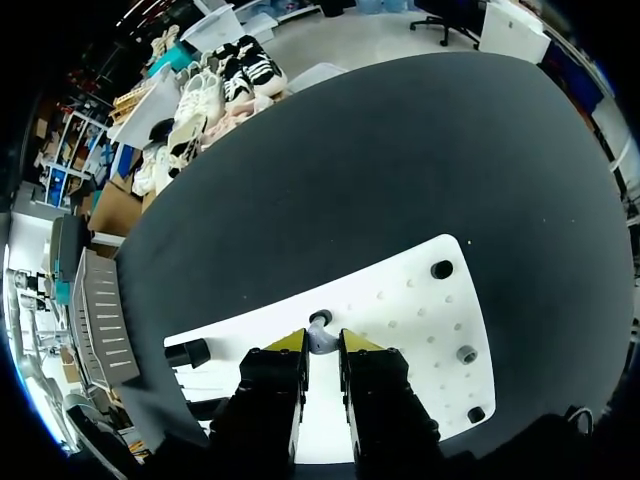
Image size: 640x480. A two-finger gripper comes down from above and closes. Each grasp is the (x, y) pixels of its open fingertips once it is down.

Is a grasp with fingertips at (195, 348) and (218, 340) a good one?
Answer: Yes

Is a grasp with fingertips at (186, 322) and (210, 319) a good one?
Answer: No

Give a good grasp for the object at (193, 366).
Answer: [[201, 327], [210, 370]]

